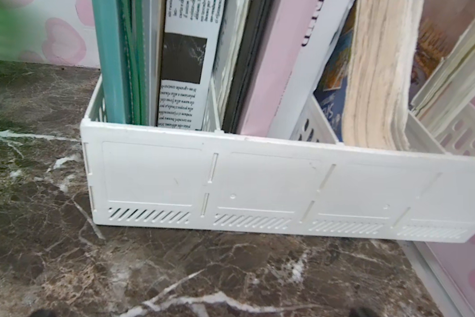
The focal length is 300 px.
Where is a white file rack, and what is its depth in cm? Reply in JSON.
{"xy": [167, 178], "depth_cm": 20.3}
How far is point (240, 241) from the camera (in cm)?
24.0
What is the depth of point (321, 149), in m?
0.19
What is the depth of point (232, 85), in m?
0.20
